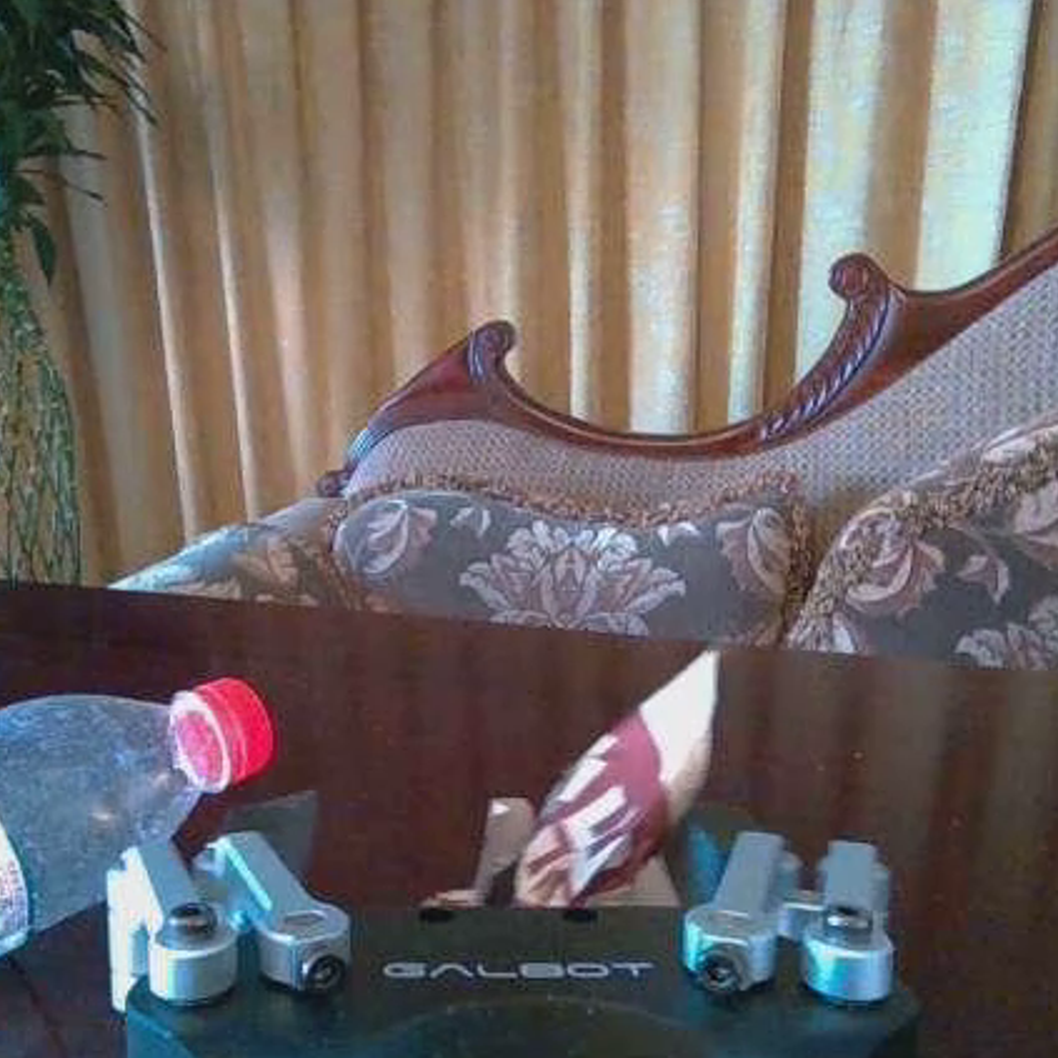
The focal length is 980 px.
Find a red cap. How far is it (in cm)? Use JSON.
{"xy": [223, 734], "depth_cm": 29.8}
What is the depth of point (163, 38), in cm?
225.2
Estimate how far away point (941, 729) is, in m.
0.349
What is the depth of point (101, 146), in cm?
237.8
